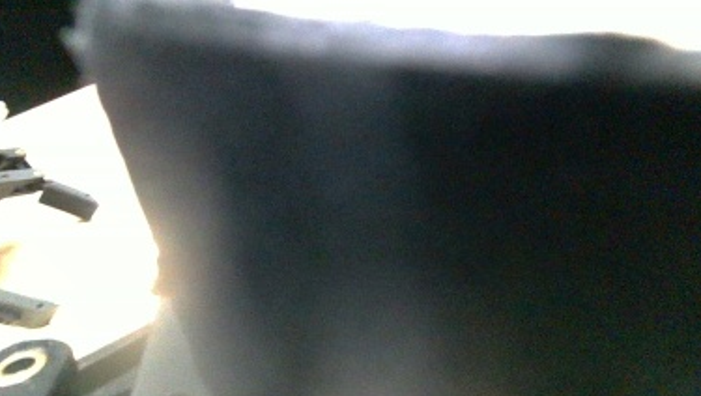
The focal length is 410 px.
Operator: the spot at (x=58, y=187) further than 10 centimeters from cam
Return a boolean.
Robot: True
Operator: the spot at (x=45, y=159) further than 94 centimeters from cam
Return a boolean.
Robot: False
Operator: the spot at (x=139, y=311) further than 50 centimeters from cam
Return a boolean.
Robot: False
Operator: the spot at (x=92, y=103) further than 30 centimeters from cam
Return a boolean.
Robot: True
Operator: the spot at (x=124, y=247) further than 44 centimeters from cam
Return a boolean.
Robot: False
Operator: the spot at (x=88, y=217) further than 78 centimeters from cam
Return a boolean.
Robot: False
